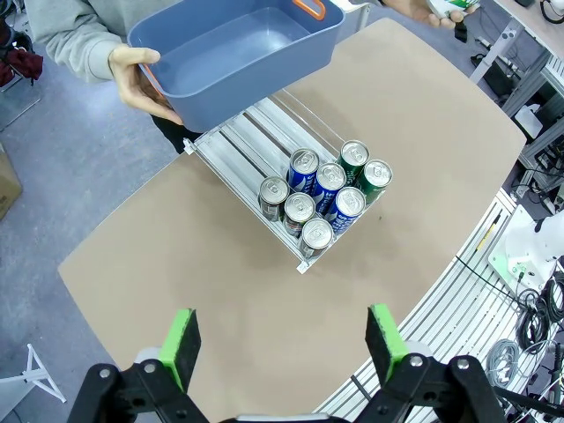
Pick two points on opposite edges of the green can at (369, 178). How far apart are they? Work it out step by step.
True size ≈ 5.1 cm
Edges: (360, 173), (385, 189)
Size in the image = √((385 − 360)² + (189 − 173)²) = 30 px
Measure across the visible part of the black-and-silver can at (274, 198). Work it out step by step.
True size ≈ 4.3 cm
Edges: (259, 194), (284, 201)
Size in the image = √((284 − 259)² + (201 − 194)²) = 26 px
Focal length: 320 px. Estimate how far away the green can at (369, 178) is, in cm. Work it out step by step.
Depth = focal length × true size ÷ size in the image = 320 × 5.1 ÷ 30 = 54.4 cm
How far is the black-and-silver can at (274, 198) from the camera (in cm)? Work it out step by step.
Depth = focal length × true size ÷ size in the image = 320 × 4.3 ÷ 26 = 52.9 cm
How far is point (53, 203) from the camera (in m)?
1.55
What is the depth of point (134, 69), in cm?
41.2
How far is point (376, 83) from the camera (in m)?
0.76
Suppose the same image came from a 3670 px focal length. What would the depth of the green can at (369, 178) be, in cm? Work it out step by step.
Depth = focal length × true size ÷ size in the image = 3670 × 5.1 ÷ 30 = 623.9 cm
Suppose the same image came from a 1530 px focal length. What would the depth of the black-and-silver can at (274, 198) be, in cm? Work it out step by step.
Depth = focal length × true size ÷ size in the image = 1530 × 4.3 ÷ 26 = 253.0 cm
